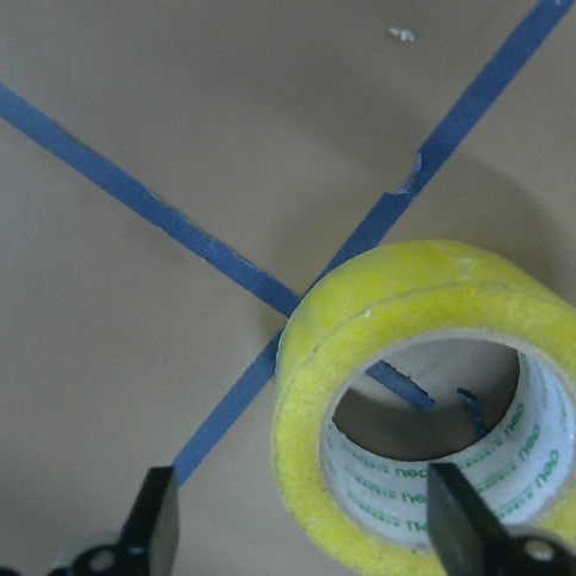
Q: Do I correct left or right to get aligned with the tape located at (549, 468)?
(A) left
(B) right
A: (B) right
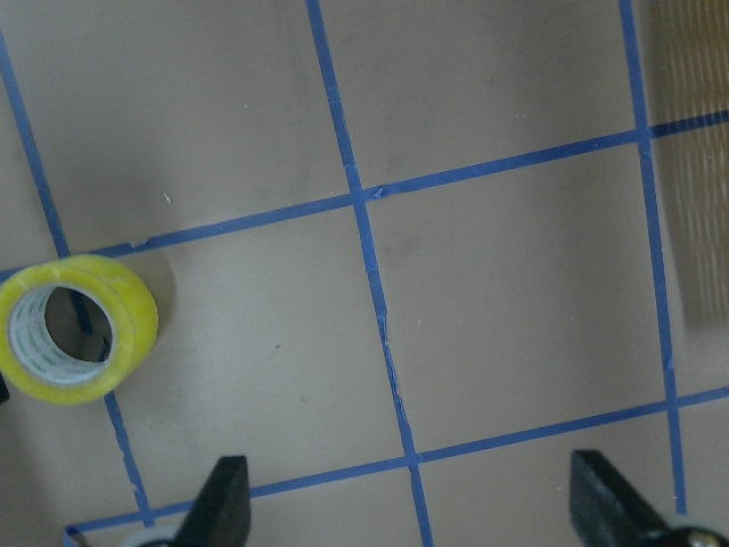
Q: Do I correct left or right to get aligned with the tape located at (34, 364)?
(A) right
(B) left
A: (B) left
